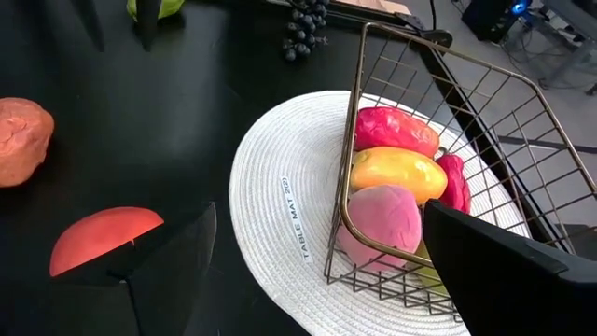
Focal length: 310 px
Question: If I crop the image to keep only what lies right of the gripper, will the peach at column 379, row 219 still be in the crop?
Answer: yes

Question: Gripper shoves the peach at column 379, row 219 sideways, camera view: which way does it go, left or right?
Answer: right

